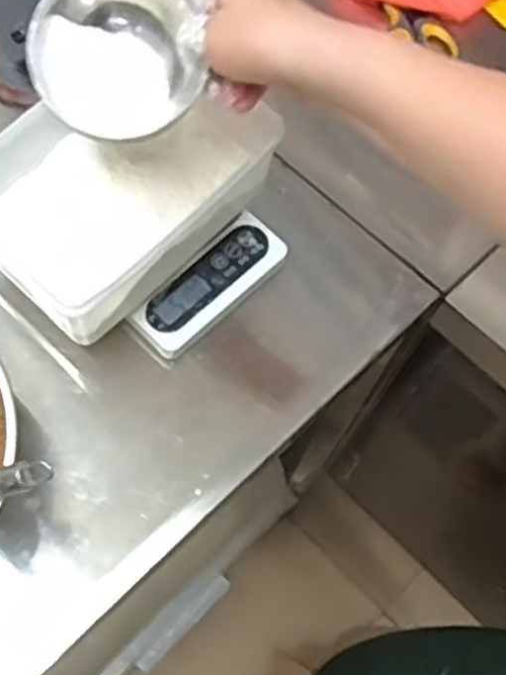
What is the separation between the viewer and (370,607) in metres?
1.375

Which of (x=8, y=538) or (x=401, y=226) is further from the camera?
(x=401, y=226)

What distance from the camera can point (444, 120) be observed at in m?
0.411

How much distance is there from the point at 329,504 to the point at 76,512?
34.30 inches

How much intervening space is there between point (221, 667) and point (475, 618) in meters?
0.431

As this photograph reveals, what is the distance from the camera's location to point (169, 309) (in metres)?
0.624

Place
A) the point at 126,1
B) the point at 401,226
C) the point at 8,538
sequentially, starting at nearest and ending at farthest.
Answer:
the point at 126,1 → the point at 8,538 → the point at 401,226

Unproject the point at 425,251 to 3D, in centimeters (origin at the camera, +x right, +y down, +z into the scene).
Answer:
(13.9, -6.7, 68.2)

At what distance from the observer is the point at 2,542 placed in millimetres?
571

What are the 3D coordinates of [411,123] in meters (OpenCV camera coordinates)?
(0.077, -0.106, 0.421)

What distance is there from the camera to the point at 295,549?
4.573 ft

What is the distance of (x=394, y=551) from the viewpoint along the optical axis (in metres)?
1.391

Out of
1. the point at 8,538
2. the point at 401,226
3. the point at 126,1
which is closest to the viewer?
the point at 126,1

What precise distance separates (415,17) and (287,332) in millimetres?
343

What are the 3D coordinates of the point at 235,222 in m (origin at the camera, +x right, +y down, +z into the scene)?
(-0.017, -0.092, 0.659)

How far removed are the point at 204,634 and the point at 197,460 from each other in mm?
851

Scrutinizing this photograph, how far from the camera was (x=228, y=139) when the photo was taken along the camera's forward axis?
644mm

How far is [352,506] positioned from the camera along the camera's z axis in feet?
4.563

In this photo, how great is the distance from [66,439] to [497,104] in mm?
368

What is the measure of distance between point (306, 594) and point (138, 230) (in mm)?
974

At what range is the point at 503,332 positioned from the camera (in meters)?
0.670

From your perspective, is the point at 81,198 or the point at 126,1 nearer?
the point at 126,1
